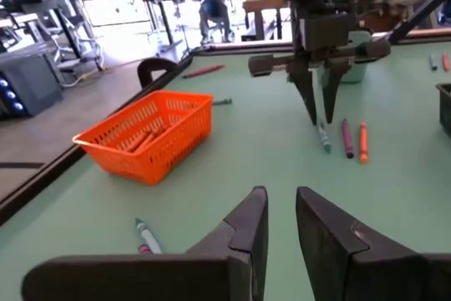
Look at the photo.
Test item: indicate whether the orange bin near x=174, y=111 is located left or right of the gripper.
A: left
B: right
A
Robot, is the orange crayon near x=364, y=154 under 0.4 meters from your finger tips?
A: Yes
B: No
A
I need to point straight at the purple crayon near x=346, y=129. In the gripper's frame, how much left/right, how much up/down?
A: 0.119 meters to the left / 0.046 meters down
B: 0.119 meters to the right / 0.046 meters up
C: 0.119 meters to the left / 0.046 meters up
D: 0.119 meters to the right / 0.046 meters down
D
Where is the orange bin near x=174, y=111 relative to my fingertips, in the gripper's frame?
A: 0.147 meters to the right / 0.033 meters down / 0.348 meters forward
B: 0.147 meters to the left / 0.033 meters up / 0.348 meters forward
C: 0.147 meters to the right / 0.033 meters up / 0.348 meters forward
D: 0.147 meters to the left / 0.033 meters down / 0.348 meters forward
D
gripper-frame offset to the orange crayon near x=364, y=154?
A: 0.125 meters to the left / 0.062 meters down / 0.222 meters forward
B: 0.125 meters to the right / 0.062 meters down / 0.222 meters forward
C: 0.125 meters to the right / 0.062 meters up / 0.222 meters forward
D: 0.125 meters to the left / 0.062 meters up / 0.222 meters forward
B
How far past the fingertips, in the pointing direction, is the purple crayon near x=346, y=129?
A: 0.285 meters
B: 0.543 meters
A
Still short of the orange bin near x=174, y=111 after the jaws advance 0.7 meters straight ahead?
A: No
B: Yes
A
